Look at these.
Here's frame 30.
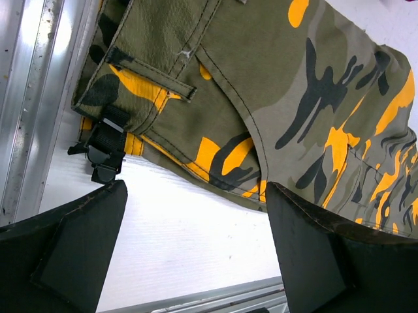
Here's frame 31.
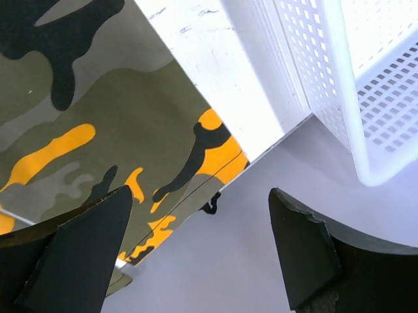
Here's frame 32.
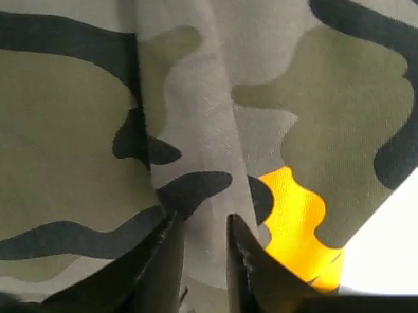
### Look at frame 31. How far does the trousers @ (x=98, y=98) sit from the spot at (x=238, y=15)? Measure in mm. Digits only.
138

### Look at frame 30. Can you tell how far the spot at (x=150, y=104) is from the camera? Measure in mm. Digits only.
163

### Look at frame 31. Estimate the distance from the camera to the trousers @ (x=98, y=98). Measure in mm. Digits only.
206

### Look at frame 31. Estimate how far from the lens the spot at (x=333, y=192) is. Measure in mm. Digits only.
282

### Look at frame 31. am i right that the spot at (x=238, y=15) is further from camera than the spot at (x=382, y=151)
No.

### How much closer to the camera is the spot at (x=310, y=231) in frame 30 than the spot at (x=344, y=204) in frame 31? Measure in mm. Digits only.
183

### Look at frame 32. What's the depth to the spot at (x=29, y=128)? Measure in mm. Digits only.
143

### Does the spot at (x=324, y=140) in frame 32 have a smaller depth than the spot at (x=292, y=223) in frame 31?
No.

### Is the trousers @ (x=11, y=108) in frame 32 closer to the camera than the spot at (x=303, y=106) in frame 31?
Yes.

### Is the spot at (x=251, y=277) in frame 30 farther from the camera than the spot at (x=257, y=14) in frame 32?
Yes.

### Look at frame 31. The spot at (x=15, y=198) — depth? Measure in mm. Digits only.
217

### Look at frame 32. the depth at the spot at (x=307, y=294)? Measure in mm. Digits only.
78

